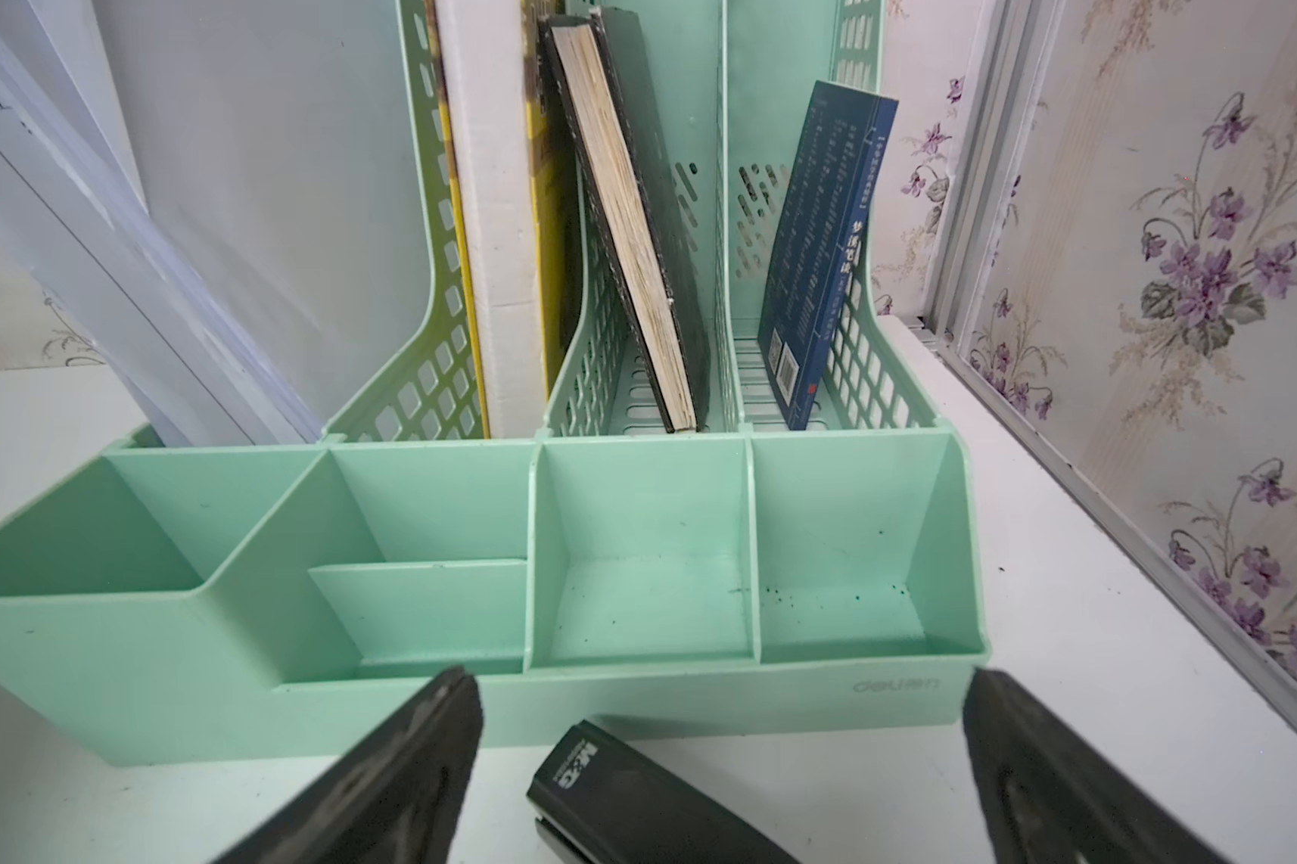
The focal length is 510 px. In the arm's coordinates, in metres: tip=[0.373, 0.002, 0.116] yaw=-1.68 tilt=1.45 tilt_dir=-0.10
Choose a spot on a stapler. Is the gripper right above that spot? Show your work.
Stapler: pixel (632, 797)
Going straight down, the gripper lands at: (710, 857)
Error right in the picture ≈ -0.023 m
Error up in the picture ≈ 0.014 m
Picture right, in the arm's axes = (cos(yaw), sin(yaw)) = (cos(-1.68), sin(-1.68)) = (-0.109, -0.994)
Picture up, in the arm's axes = (-sin(yaw), cos(yaw)) = (0.994, -0.109)
Move = error right * picture right + error up * picture up = -0.023 * (-0.109, -0.994) + 0.014 * (0.994, -0.109) = (0.016, 0.021) m
New position = tip + move = (0.373, 0.002) + (0.016, 0.021) = (0.389, 0.023) m
Distance to move = sqrt(0.016^2 + 0.021^2) = 0.026 m
Lined up (within 0.02 m)? 0.026 >= 0.02, so no
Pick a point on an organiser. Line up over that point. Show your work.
Organiser: pixel (218, 664)
Going straight down, the gripper lands at: (710, 857)
Error right in the picture ≈ -0.154 m
Error up in the picture ≈ 0.038 m
Picture right, in the arm's axes = (cos(yaw), sin(yaw)) = (cos(-1.68), sin(-1.68)) = (-0.109, -0.994)
Picture up, in the arm's axes = (-sin(yaw), cos(yaw)) = (0.994, -0.109)
Move = error right * picture right + error up * picture up = -0.154 * (-0.109, -0.994) + 0.038 * (0.994, -0.109) = (0.055, 0.149) m
New position = tip + move = (0.373, 0.002) + (0.055, 0.149) = (0.428, 0.151) m
Distance to move = sqrt(0.055^2 + 0.149^2) = 0.159 m
Already lined up (within 0.02 m)? 0.159 >= 0.02, so no
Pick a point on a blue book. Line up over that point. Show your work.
Blue book: pixel (825, 256)
Going straight down, the gripper lands at: (710, 857)
Error right in the picture ≈ 0.069 m
Error up in the picture ≈ 0.255 m
Picture right, in the arm's axes = (cos(yaw), sin(yaw)) = (cos(-1.68), sin(-1.68)) = (-0.109, -0.994)
Picture up, in the arm's axes = (-sin(yaw), cos(yaw)) = (0.994, -0.109)
Move = error right * picture right + error up * picture up = 0.069 * (-0.109, -0.994) + 0.255 * (0.994, -0.109) = (0.246, -0.096) m
New position = tip + move = (0.373, 0.002) + (0.246, -0.096) = (0.619, -0.094) m
Distance to move = sqrt(0.246^2 + (-0.096)^2) = 0.264 m
Already lined up (within 0.02 m)? 0.264 >= 0.02, so no
